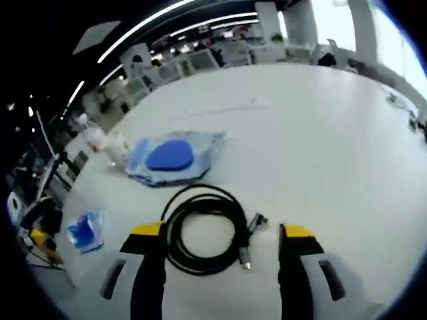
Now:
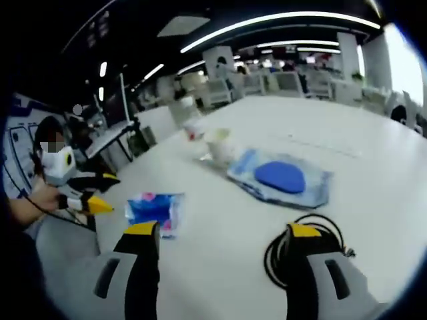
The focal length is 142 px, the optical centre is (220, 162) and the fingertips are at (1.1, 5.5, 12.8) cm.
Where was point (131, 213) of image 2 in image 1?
[73, 238]
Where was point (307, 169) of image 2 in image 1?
[195, 138]
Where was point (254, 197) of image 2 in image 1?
[147, 185]
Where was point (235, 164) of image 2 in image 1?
[130, 159]
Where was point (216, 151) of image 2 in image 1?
[112, 153]
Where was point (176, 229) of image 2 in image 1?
[100, 238]
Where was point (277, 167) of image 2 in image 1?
[165, 148]
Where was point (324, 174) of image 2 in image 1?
[214, 137]
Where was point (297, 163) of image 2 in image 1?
[185, 136]
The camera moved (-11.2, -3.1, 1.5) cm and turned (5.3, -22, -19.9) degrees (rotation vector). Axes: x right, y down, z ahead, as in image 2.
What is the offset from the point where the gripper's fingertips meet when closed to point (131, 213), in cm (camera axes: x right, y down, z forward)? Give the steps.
In image 1: (73, 238)
Lens distortion: too large to triangulate
Depth ≈ 25.2 cm
Right of the camera ≈ -19.6 cm
Down from the camera ≈ 11.3 cm
From the fingertips = (right, down, depth) - fingertips = (-19.6, 11.3, 25.2) - (1.1, 5.5, 12.8) = (-20.7, 5.8, 12.4) cm
Between the fingers? no
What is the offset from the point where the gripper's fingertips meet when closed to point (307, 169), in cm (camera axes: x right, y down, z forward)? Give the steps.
In image 1: (195, 138)
Lens distortion: too large to triangulate
Depth ≈ 25.5 cm
Right of the camera ≈ 18.1 cm
Down from the camera ≈ 1.4 cm
From the fingertips = (right, down, depth) - fingertips = (18.1, 1.4, 25.5) - (1.1, 5.5, 12.8) = (17.0, -4.1, 12.7) cm
Between the fingers? no
